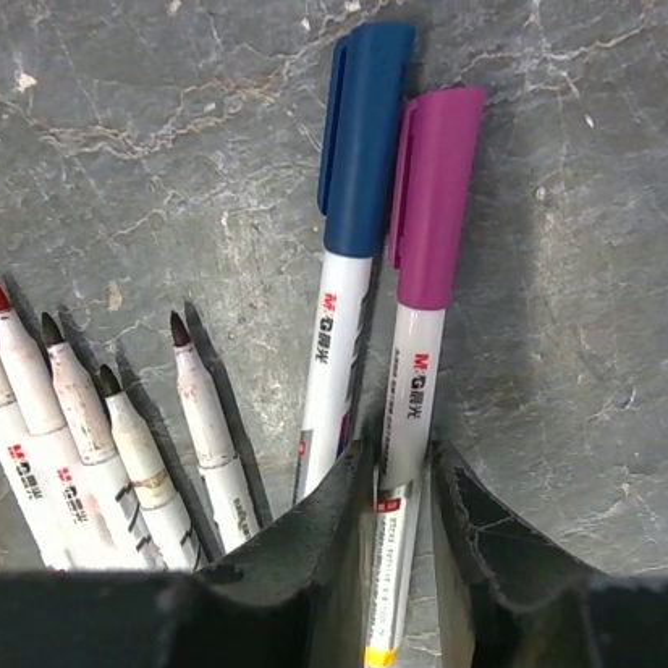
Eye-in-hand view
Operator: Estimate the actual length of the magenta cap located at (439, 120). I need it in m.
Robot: 0.040 m.
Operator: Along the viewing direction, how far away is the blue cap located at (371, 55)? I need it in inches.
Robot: 4.3 in.
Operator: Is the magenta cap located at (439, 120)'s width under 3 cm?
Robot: Yes.
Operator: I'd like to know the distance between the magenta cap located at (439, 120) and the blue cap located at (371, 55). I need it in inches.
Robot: 0.6 in.
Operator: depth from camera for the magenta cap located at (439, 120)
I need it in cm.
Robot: 11.2 cm.
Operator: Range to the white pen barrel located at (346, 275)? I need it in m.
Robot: 0.127 m.
